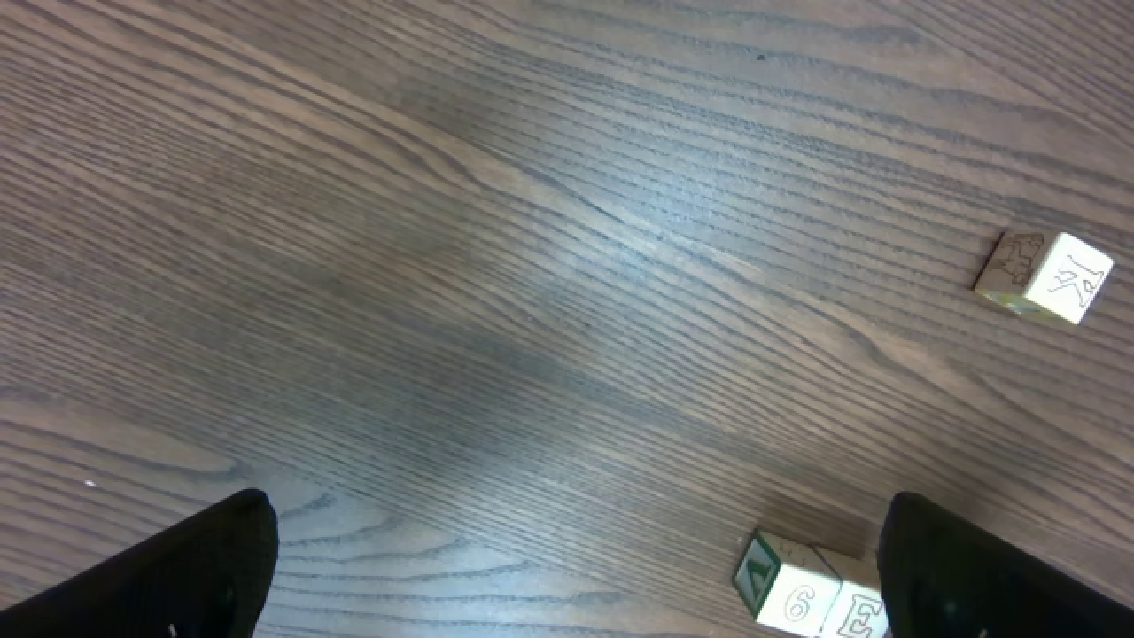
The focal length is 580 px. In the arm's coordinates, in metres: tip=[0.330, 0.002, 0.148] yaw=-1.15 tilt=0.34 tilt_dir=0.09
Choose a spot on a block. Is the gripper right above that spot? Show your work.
Block: pixel (1046, 273)
Going straight down, the gripper lands at: (525, 348)
Gap right in the picture ≈ 0.213 m
Gap up in the picture ≈ 0.036 m
Picture right, in the arm's axes = (cos(yaw), sin(yaw)) = (cos(-1.15), sin(-1.15)) = (0.408, -0.913)
Picture up, in the arm's axes = (-sin(yaw), cos(yaw)) = (0.913, 0.408)
Move = gap right × picture right + gap up × picture up = 0.213 × (0.408, -0.913) + 0.036 × (0.913, 0.408) = (0.120, -0.180) m
Goal = tip + move = (0.330, 0.002) + (0.120, -0.180) = (0.450, -0.178) m
Distance to move = √(0.120² + (-0.180)²) = 0.216 m
Lined up (within 0.02 m)? 0.216 ≥ 0.02, so no
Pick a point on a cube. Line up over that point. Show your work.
Cube: pixel (853, 610)
Going straight down, the gripper lands at: (525, 348)
Gap right in the picture ≈ 0.144 m
Gap up in the picture ≈ -0.115 m
Picture right, in the arm's axes = (cos(yaw), sin(yaw)) = (cos(-1.15), sin(-1.15)) = (0.408, -0.913)
Picture up, in the arm's axes = (-sin(yaw), cos(yaw)) = (0.913, 0.408)
Move = gap right × picture right + gap up × picture up = 0.144 × (0.408, -0.913) + (-0.115) × (0.913, 0.408) = (-0.046, -0.178) m
Goal = tip + move = (0.330, 0.002) + (-0.046, -0.178) = (0.284, -0.176) m
Distance to move = √((-0.046)² + (-0.178)²) = 0.184 m
Already lined up (within 0.02 m)? 0.184 ≥ 0.02, so no
